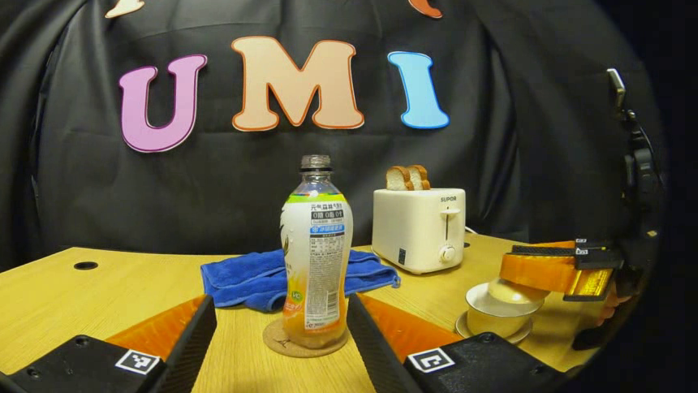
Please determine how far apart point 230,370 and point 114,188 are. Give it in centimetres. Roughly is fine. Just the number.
77
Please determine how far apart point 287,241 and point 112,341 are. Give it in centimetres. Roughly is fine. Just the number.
16
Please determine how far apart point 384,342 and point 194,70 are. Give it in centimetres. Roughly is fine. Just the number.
89
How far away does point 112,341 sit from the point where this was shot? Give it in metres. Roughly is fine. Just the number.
0.05
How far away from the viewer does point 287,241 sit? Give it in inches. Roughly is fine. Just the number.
8
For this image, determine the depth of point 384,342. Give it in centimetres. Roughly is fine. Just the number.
9
